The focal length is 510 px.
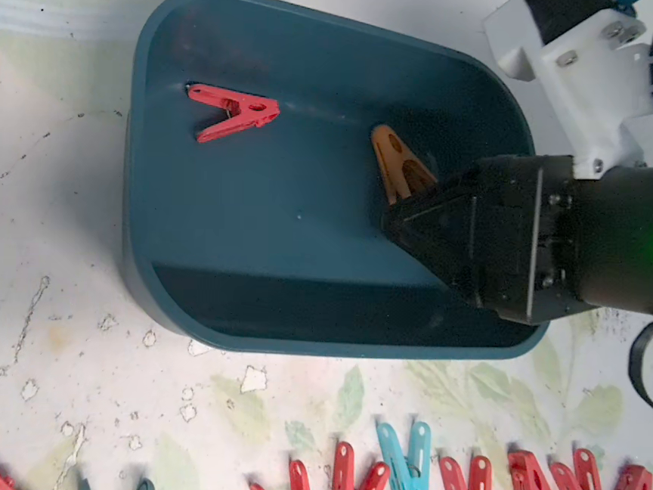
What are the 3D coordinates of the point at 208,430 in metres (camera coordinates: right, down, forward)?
(-0.062, 0.091, 0.262)

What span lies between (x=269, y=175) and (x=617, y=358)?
31.3cm

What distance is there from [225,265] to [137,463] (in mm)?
106

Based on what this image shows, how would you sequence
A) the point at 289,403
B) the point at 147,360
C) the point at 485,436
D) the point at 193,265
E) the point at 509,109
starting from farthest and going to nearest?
the point at 485,436 → the point at 509,109 → the point at 289,403 → the point at 193,265 → the point at 147,360

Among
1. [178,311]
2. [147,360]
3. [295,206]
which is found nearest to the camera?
[178,311]

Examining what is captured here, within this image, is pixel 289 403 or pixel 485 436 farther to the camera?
pixel 485 436

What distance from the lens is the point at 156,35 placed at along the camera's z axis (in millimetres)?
221

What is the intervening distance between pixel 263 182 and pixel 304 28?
8.4 cm

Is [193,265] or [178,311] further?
[193,265]

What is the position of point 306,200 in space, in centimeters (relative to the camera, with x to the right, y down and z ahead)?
(-1.5, -2.5, 32.2)

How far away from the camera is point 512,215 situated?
242 millimetres

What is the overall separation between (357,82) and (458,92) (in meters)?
0.062

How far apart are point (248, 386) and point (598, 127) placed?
20.0cm

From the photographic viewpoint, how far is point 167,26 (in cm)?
23.0

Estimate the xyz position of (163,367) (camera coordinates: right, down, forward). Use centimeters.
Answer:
(-8.4, 6.0, 25.4)

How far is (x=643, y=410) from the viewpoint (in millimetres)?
471

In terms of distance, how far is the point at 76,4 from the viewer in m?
0.262

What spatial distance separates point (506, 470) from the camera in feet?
1.236

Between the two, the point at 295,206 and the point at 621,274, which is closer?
the point at 621,274

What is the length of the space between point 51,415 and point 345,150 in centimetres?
23.1

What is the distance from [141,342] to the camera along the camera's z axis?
0.817 feet

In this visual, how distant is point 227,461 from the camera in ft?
0.872

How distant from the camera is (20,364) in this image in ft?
0.699
